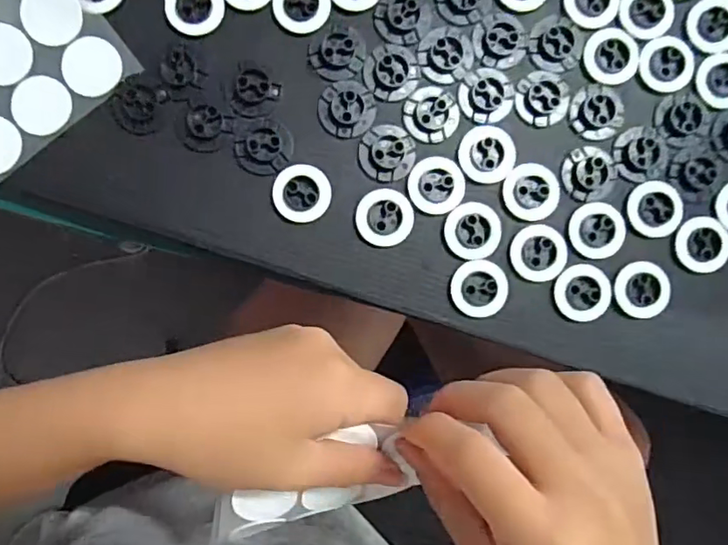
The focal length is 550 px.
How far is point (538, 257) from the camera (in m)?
0.273
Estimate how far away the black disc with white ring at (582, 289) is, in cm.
27.5
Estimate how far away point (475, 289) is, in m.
0.271
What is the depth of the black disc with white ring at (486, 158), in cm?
27.3
